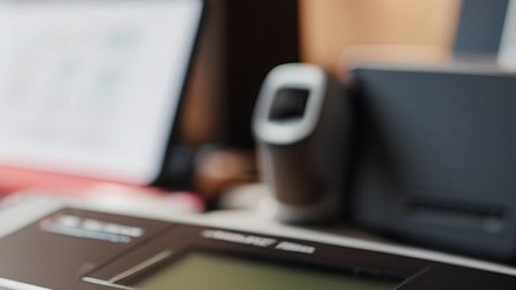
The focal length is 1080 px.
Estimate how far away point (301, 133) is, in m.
0.76
